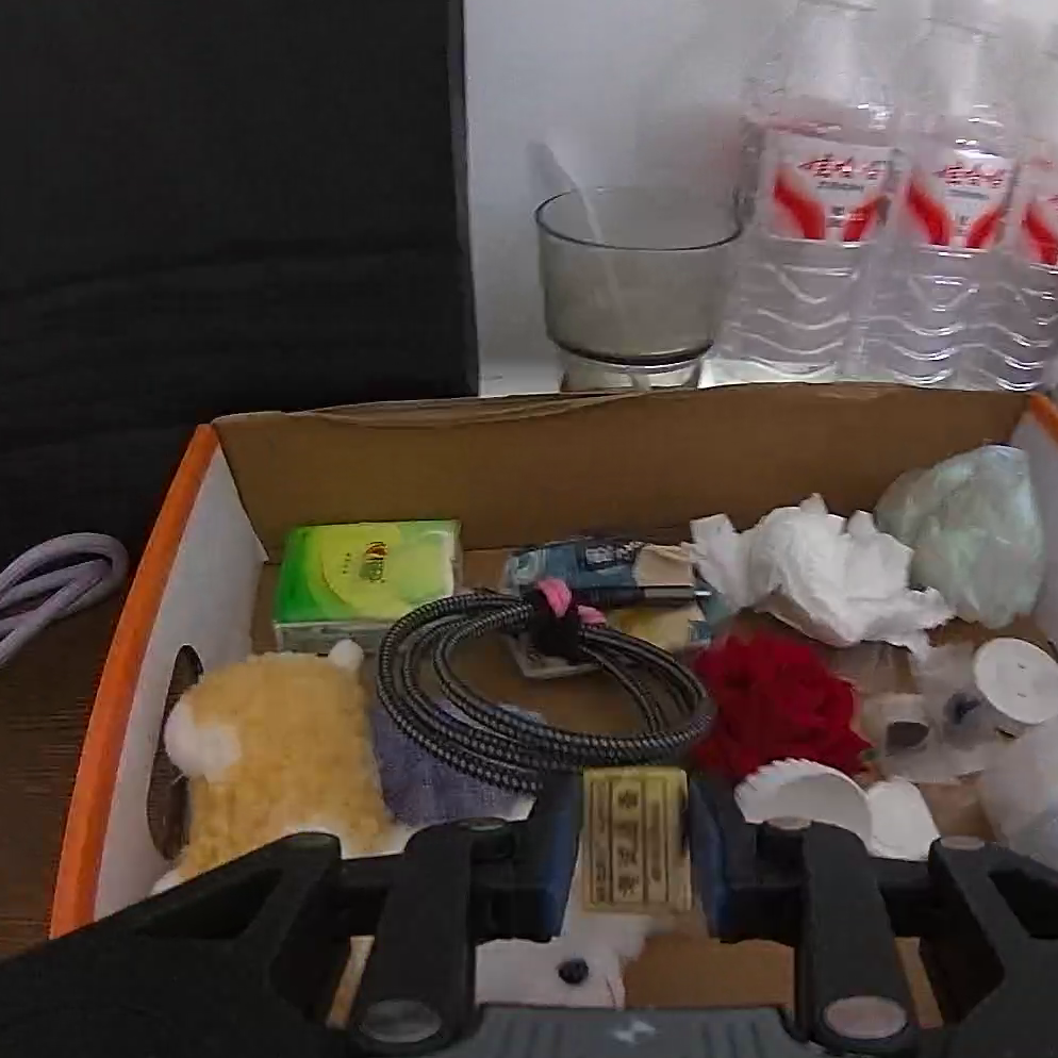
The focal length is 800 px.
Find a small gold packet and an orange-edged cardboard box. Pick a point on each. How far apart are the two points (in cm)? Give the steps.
Small gold packet: pixel (637, 828), depth ≈ 13.0 cm
Orange-edged cardboard box: pixel (139, 615), depth ≈ 18.6 cm
Gap across the image ≈ 13.9 cm
Depth gap = 18.6 - 13.0 = 5.6 cm
Distance = sqrt(gap across the image^2 + depth gap^2) = sqrt(13.9^2 + 5.6^2) = 15.0 cm
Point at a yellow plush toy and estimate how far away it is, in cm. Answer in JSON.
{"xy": [278, 764], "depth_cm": 17.1}
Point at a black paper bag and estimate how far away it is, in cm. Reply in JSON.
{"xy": [150, 200], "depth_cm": 19.8}
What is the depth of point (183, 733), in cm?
17.4
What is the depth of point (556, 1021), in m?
0.06
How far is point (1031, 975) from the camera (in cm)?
6.1
